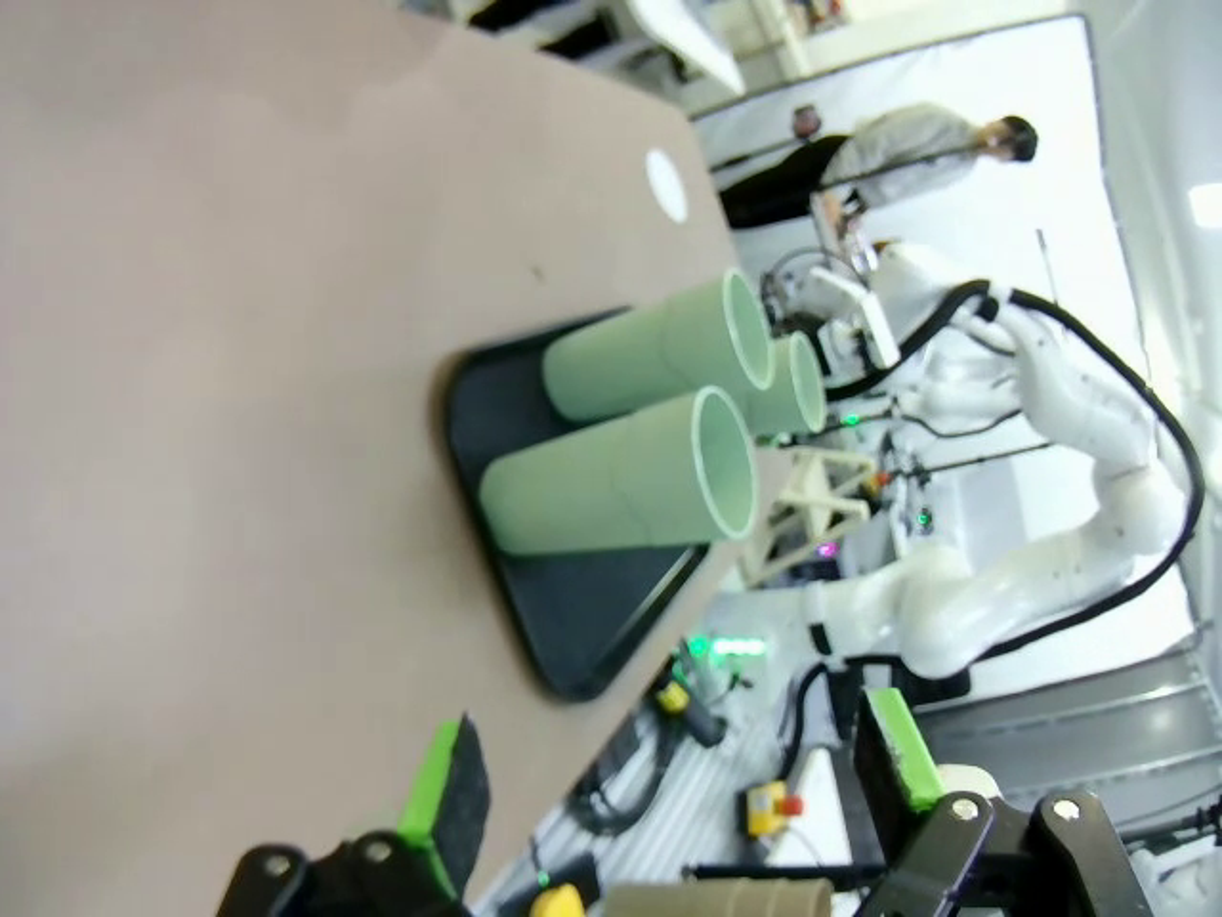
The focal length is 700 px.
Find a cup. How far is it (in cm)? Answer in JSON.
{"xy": [659, 476], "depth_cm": 36.7}
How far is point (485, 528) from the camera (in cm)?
43.3
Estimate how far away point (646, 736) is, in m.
0.846
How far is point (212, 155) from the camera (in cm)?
30.2
